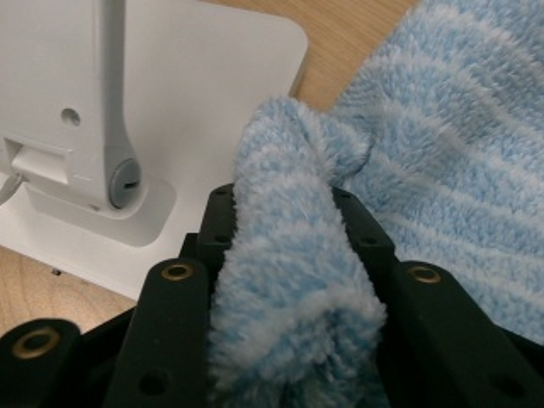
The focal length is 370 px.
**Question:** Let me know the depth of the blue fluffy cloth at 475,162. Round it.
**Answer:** 12 centimeters

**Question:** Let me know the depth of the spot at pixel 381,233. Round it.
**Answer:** 8 centimeters

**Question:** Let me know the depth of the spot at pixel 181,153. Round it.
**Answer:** 14 centimeters

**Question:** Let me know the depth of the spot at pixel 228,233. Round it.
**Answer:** 8 centimeters

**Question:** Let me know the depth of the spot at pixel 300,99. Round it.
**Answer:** 15 centimeters

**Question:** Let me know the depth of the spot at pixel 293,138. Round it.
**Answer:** 10 centimeters

